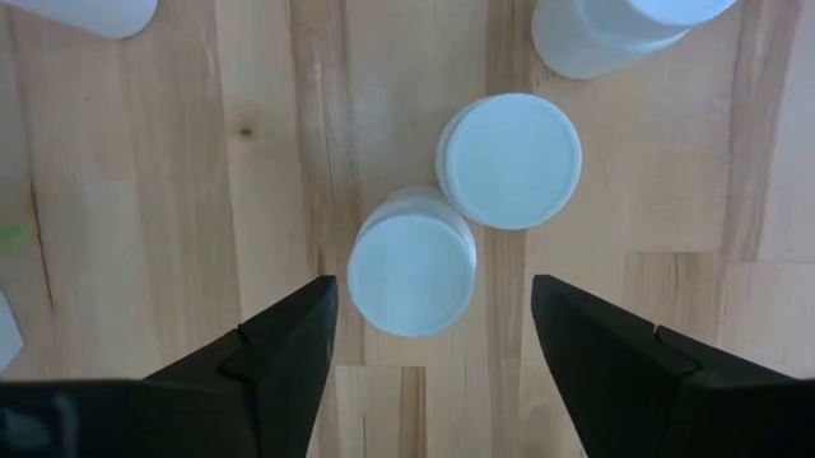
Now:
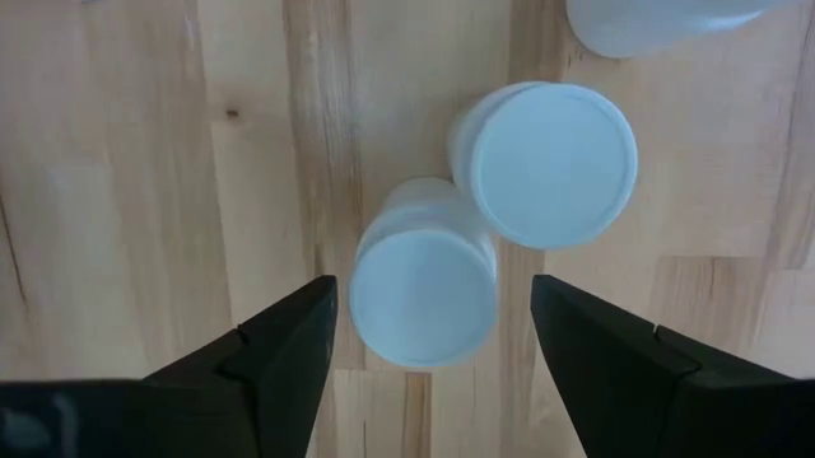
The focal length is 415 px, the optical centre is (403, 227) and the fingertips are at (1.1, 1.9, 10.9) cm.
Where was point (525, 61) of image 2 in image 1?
[499, 81]
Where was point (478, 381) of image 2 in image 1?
[468, 373]
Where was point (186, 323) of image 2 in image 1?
[198, 322]
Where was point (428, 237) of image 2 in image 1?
[415, 221]
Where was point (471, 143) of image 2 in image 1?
[447, 142]
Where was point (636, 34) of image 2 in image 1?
[587, 57]
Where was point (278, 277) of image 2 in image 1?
[283, 278]
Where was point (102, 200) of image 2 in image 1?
[127, 209]
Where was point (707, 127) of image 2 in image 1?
[659, 137]
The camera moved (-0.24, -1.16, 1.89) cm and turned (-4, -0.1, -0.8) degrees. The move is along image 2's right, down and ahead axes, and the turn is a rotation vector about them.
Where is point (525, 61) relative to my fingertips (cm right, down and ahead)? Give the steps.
In image 1: (499, 81)
Lens distortion: small
Corrected for the turn = (499, 81) rotated by (4, 0.1, 0.8) degrees = (505, 49)
Disparity in x = 505 − 525 = -20 px
Pixels from centre = 505 − 403 = 102 px
Depth = (focal length × move right − pixels from centre × move ahead) ÷ disparity = (415 × (-0.24) − 102 × 1.89) ÷ (-20) = (-99.6 − 192.78) ÷ (-20) = -292.38 ÷ (-20) = 14.6 cm
Right of the camera = (x − centre x) × depth ÷ focal length = (525 − 403) × 14.6 ÷ 415 = 4.3 cm
Down from the camera = (y − centre y) × depth ÷ focal length = (61 − 227) × 14.6 ÷ 415 = -5.8 cm
Offset = (right, down, depth) − fingertips = (4.3, -5.8, 14.6) − (1.1, 1.9, 10.9) = (3.2, -7.7, 3.7) cm
Between the fingers? no
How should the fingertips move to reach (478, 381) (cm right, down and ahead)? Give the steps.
In image 1: (468, 373)
Lens distortion: small
Corrected for the turn = (468, 373) rotated by (4, 0.1, 0.8) degrees = (466, 342)
Disparity in y = 342 − 381 = -39 px
Pixels from centre = 342 − 227 = 115 px
Depth = (focal length × move down − pixels from centre × move ahead) ÷ disparity = (415 × (-1.16) − 115 × 1.89) ÷ (-39) = (-481.4 − 217.35) ÷ (-39) = -698.75 ÷ (-39) = 17.9 cm
Right of the camera = (x − centre x) × depth ÷ focal length = (478 − 403) × 17.9 ÷ 415 = 3.2 cm
Down from the camera = (y − centre y) × depth ÷ focal length = (381 − 227) × 17.9 ÷ 415 = 6.6 cm
Offset = (right, down, depth) − fingertips = (3.2, 6.6, 17.9) − (1.1, 1.9, 10.9) = (2.1, 4.7, 7.0) cm
Between the fingers? no
